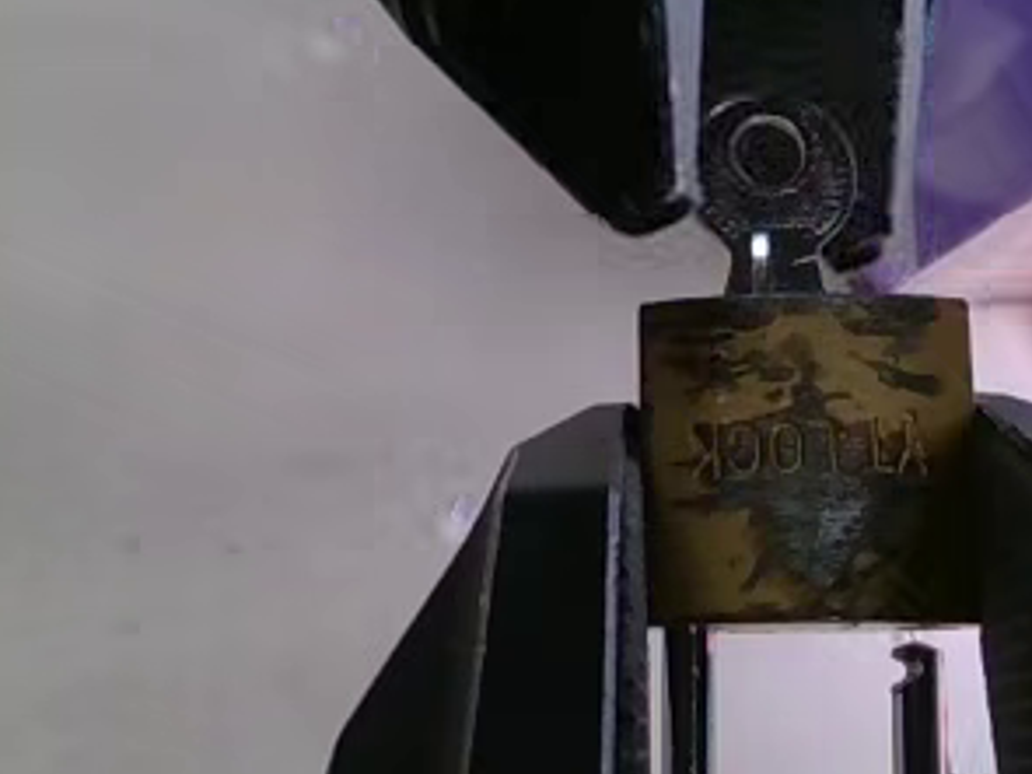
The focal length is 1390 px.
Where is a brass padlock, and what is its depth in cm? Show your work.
Position in the image: (802, 415)
Endpoints: (808, 295), (808, 621)
Span in pixels = 621 − 295 = 326 px
True span ≈ 2.2 cm
Depth = focal length × true span / span in pixels = 1390 × 2.2 / 326 = 9.4 cm
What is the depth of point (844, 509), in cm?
9.3
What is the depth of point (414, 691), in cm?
6.8
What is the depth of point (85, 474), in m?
0.188
